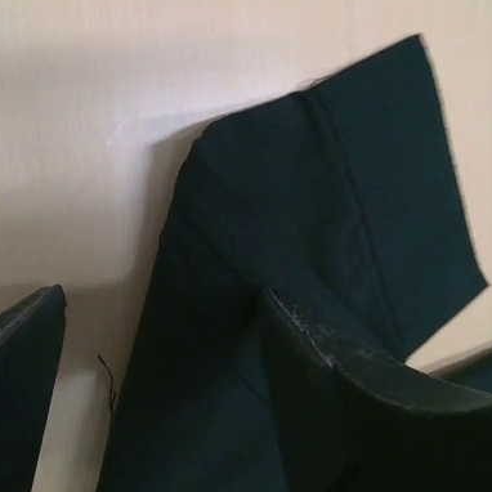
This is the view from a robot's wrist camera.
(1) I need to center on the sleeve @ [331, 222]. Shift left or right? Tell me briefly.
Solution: Hmm, right.
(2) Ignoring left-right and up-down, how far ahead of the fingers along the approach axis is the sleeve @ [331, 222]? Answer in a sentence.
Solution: It's 37 millimeters.
